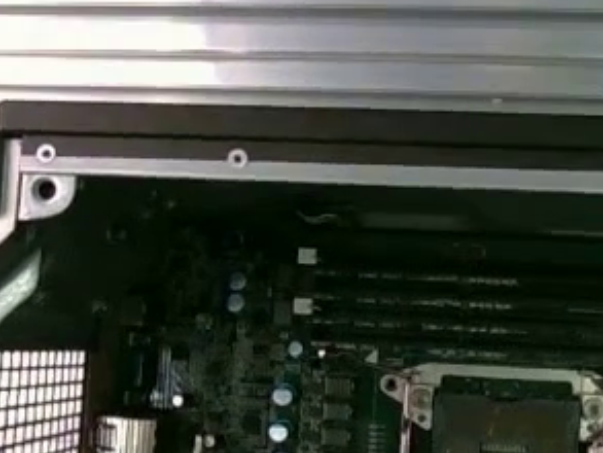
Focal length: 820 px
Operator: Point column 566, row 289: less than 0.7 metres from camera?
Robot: yes
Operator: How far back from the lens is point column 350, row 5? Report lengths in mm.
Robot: 386 millimetres
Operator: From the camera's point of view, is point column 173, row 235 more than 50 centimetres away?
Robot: no
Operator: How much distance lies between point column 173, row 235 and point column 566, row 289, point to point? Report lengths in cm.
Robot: 16.4 centimetres
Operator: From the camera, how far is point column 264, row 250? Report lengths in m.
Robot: 0.342 metres
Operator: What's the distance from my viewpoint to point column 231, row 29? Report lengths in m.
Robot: 0.391 metres
